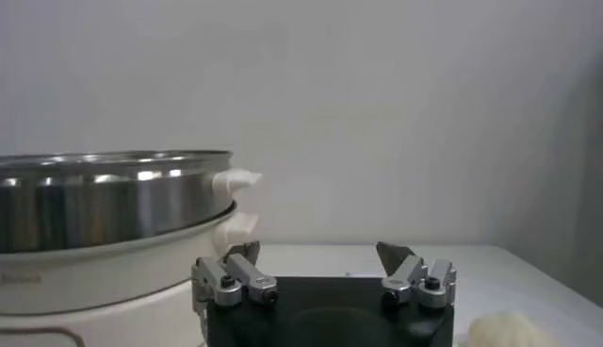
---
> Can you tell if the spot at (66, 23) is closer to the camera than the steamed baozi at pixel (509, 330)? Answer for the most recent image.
No.
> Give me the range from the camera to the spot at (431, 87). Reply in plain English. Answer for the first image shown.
About 0.624 metres.
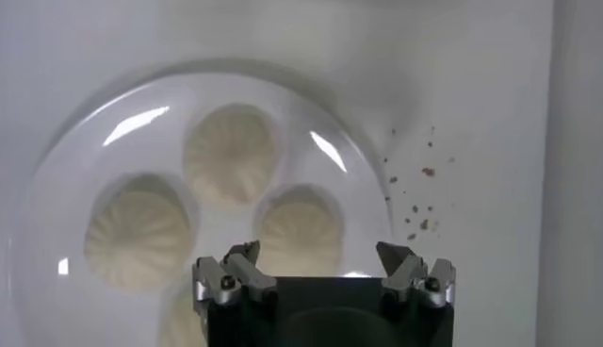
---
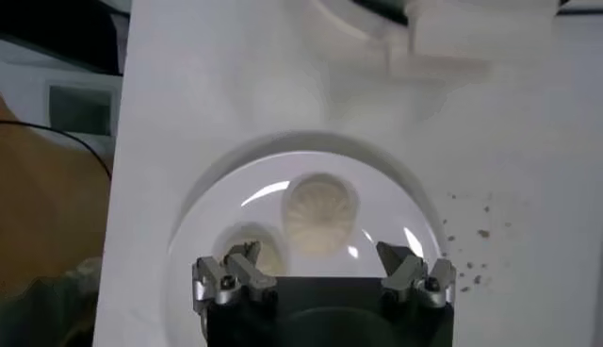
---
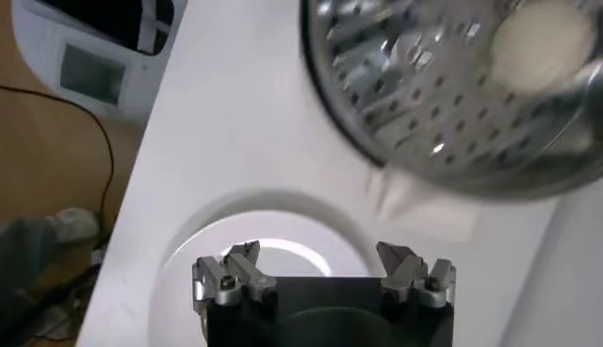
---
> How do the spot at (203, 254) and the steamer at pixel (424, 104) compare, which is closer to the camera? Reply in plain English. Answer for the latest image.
It looks like the steamer at pixel (424, 104) is nearer.
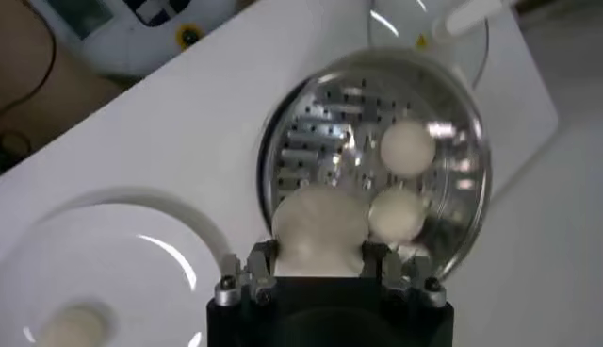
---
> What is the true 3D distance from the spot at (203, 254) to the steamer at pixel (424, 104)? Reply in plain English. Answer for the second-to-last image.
About 0.321 metres.
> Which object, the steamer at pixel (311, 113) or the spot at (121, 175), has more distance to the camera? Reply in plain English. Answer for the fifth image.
It's the spot at (121, 175).
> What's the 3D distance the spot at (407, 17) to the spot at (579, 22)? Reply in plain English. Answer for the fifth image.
The distance is about 1.114 metres.
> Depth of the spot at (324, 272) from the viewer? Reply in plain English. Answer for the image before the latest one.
About 0.433 metres.
